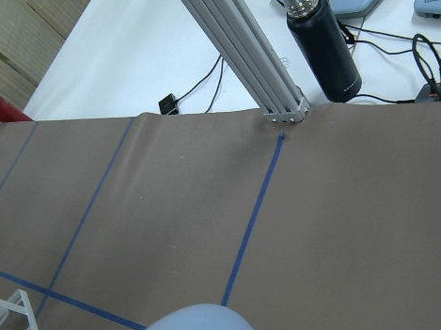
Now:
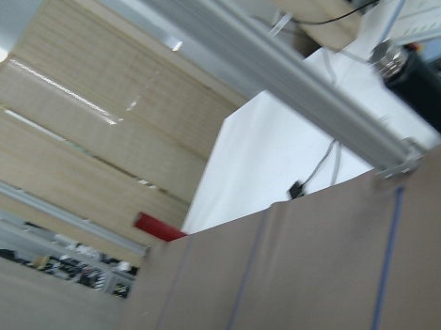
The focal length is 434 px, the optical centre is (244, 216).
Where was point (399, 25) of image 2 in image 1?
out of view
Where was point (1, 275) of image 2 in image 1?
out of view
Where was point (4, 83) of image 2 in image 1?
out of view
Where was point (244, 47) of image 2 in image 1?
out of view
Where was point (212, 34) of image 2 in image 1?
out of view
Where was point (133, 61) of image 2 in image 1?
out of view
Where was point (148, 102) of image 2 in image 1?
out of view
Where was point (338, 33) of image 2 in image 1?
out of view
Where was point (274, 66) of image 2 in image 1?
out of view
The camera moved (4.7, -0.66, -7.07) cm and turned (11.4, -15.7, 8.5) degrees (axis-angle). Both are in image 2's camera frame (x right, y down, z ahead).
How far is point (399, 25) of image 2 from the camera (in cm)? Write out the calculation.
In image 1: out of view, so can't triangulate
Estimated depth: about 89.6 cm
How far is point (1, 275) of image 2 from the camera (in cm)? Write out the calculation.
In image 1: out of view, so can't triangulate
Estimated depth: about 170.0 cm
